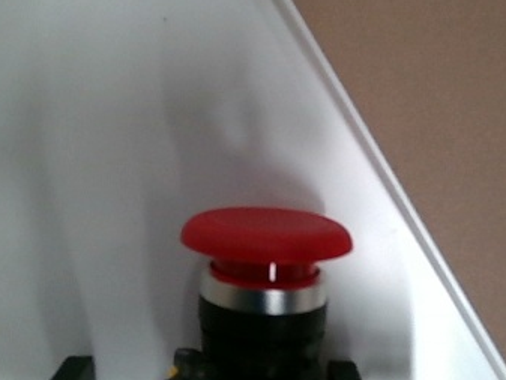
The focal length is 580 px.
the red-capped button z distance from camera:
128 millimetres.
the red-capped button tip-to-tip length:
38 millimetres.
